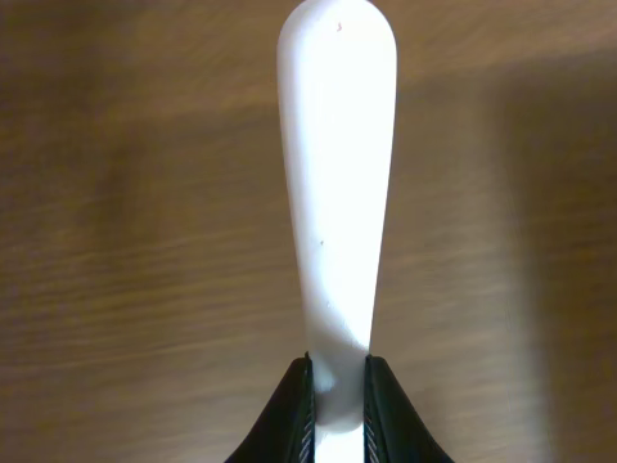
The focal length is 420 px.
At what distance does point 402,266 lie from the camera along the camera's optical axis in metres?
0.190

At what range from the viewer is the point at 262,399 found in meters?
0.205

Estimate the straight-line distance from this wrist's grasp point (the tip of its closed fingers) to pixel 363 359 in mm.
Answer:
7

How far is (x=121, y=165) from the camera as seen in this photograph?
0.648ft

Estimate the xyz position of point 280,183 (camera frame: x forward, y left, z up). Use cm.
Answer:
(19.1, 1.2, 2.2)

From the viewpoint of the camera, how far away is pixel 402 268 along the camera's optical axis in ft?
0.623

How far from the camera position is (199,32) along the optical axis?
0.612 feet

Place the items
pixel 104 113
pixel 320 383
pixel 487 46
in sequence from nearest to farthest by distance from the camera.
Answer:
pixel 320 383, pixel 487 46, pixel 104 113

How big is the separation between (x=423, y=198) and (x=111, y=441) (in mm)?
194

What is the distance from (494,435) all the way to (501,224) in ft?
0.341

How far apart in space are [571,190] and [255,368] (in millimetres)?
168

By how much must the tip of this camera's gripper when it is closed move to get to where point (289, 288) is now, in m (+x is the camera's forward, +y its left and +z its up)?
(0.101, 0.015, 0.007)

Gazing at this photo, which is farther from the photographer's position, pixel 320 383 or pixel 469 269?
pixel 469 269

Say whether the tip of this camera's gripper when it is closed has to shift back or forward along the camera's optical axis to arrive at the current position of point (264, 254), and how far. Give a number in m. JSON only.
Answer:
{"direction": "forward", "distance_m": 0.101}

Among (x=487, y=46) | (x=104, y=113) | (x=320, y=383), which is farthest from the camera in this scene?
(x=104, y=113)

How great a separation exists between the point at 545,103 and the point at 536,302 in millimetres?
91

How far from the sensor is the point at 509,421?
0.194 m

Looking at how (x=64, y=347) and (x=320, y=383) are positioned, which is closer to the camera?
(x=320, y=383)

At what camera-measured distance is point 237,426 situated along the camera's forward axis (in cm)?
20.7

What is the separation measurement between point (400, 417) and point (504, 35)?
17.3 centimetres

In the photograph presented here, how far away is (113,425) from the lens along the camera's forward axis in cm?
21.4

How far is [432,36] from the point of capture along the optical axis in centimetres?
17.7

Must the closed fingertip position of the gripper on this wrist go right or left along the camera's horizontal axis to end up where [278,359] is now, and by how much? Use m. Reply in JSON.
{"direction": "left", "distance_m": 0.021}

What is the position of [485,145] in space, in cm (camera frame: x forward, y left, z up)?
(18.0, -7.9, 3.8)

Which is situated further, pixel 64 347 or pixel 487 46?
pixel 64 347

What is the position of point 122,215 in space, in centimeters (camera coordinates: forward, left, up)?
(20.0, 8.5, 0.7)

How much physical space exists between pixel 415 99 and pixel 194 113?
0.323ft
